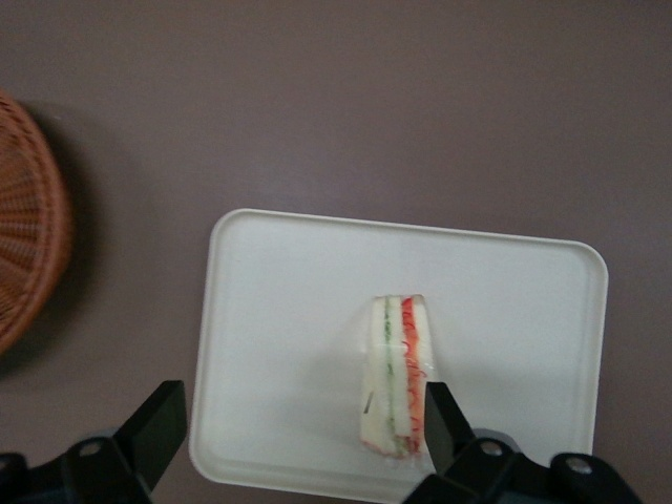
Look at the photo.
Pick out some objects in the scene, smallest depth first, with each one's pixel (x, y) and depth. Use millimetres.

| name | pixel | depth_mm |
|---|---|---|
| wrapped sandwich | [399, 364] | 344 |
| white tray | [517, 322] | 389 |
| brown wicker basket | [35, 214] | 394 |

